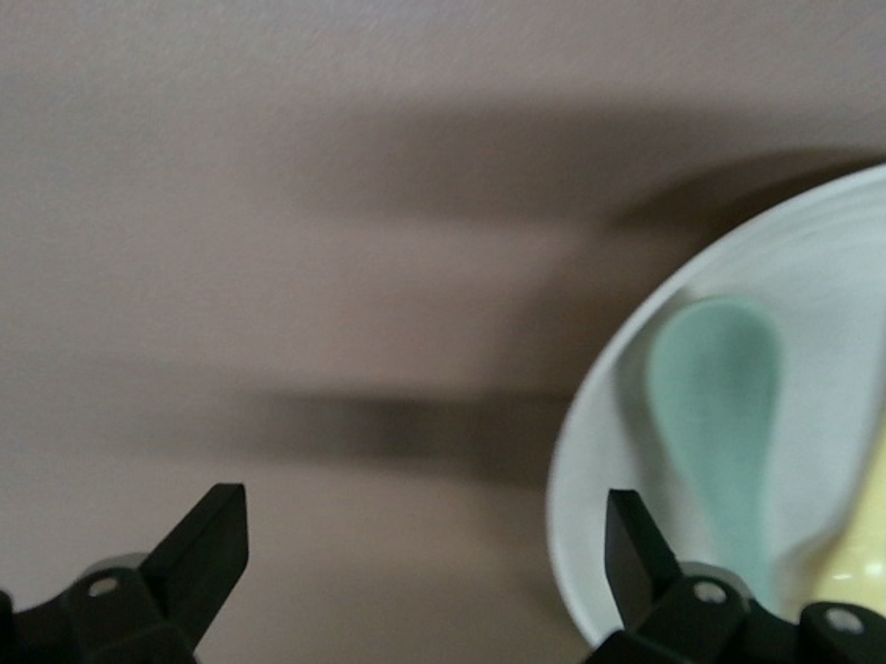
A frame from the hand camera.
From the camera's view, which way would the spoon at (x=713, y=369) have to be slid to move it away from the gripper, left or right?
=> right
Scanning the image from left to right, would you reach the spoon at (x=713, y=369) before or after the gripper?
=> after
